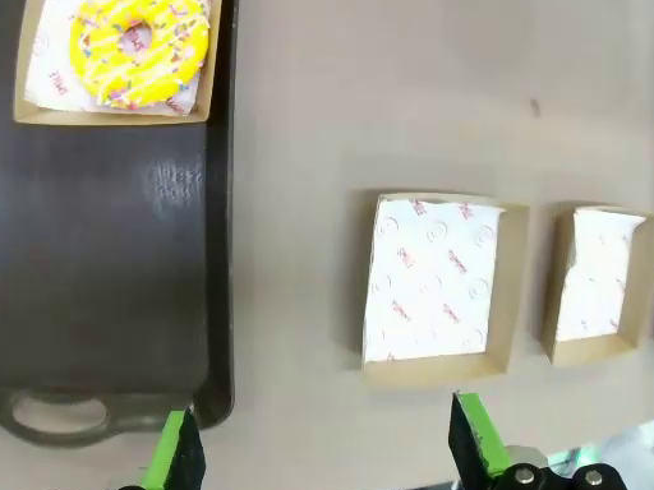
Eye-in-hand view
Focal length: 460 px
What's the spatial distance between point (475, 60) and point (221, 107) in centimetres? Roughly 21 cm.
What's the spatial distance between point (638, 295) and point (23, 217) in centimetres? Roughly 58 cm.
What's the spatial distance between point (606, 460) and point (477, 337) in centimetres? Roughly 53 cm.
What's the depth to point (221, 107) in centimetres? 30 cm or so.
Which object has the greater depth, point (606, 460) or point (477, 337)? It's point (606, 460).
Work out how far point (336, 445) is from the camera's viewpoint. Give it in centimetres. I'd say 37 cm.
Point (23, 217) and point (638, 295): which one is nearer to the camera? That's point (23, 217).
